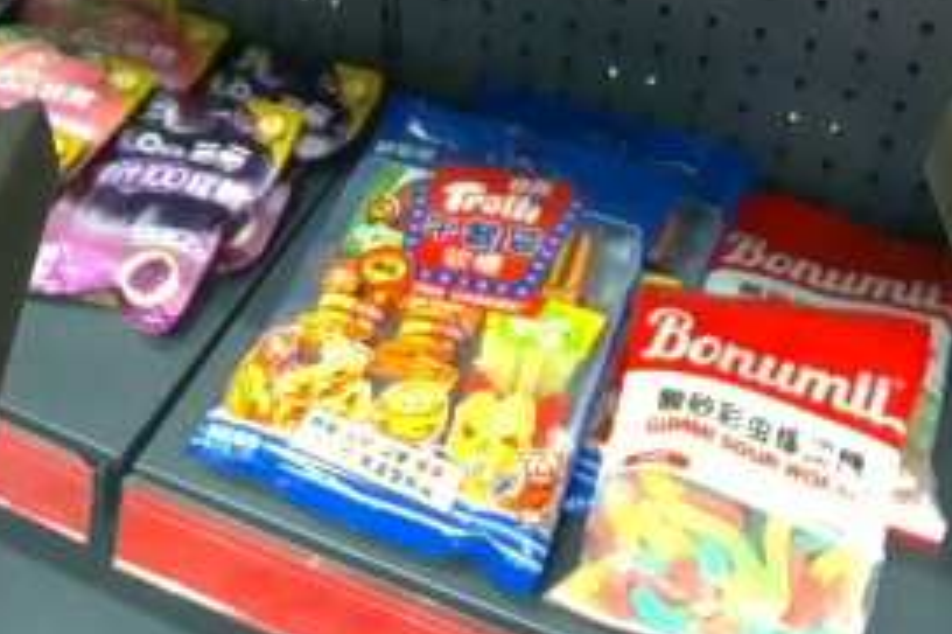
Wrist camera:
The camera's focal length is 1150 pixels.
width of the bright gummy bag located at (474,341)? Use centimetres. ~16.2 cm
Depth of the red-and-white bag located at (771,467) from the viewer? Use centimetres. ~47.2 cm
